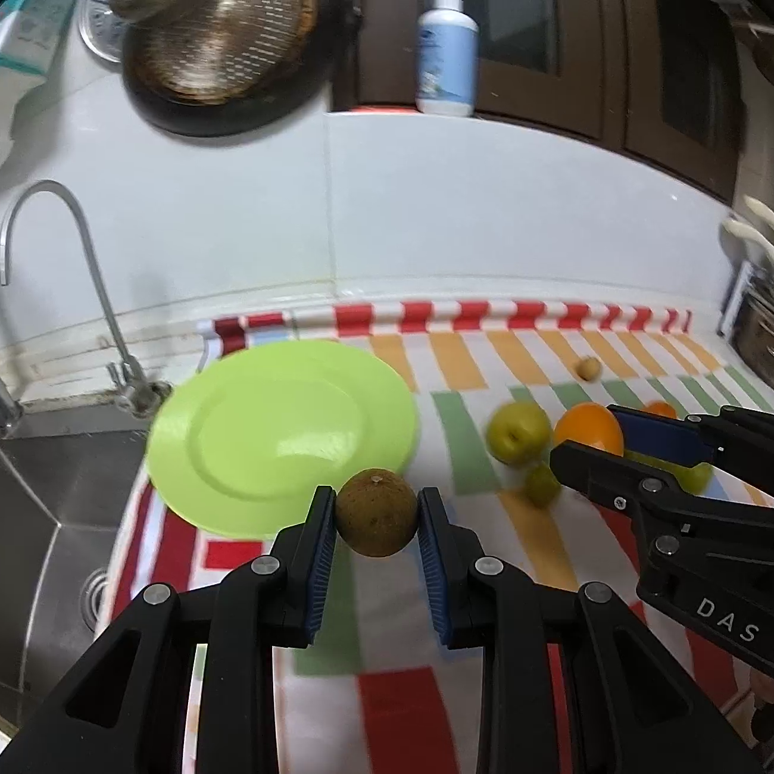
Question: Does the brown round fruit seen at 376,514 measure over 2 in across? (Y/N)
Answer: N

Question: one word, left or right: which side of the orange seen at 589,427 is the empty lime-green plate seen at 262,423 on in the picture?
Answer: left

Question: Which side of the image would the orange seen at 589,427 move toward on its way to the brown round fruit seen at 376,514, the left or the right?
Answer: left

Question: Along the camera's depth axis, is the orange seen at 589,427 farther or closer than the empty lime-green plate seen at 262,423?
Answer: closer

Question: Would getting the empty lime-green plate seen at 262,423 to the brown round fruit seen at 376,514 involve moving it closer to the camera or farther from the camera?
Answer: closer

